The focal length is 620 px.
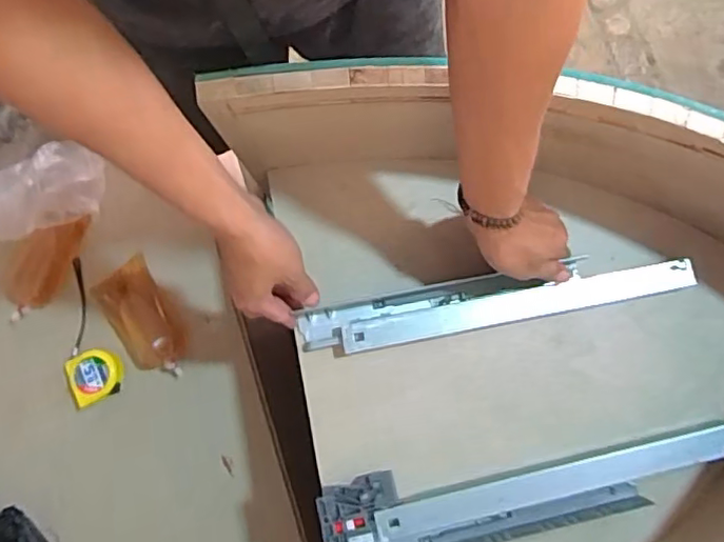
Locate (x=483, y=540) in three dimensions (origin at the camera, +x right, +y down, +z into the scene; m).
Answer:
(0.115, 0.250, 0.608)

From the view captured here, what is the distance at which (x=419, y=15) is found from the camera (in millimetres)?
622

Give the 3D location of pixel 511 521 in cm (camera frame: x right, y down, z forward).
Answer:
(14.4, 23.6, 61.3)

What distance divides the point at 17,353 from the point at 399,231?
0.625m

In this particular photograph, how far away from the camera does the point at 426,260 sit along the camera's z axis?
26.00 inches

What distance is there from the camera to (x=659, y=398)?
2.066ft

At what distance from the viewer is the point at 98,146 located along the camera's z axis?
0.413 m

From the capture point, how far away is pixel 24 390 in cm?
94.1

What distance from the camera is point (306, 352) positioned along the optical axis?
0.658 m

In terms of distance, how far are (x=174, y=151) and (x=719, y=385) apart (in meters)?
0.571

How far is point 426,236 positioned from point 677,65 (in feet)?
3.897

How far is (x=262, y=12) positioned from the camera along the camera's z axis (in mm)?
493

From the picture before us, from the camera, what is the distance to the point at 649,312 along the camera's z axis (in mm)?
658

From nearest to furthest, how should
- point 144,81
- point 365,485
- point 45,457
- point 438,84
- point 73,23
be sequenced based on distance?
point 73,23
point 144,81
point 438,84
point 365,485
point 45,457

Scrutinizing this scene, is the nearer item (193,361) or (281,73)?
(281,73)

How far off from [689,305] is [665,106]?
27.4 centimetres

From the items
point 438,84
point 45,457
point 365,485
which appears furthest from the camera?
point 45,457

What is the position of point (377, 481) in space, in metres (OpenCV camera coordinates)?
(0.017, 0.197, 0.616)

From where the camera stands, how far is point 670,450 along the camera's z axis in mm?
590

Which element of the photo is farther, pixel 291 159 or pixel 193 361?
pixel 193 361

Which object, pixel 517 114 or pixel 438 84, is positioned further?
pixel 438 84

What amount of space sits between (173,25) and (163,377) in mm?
582

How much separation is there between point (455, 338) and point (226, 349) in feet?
1.341
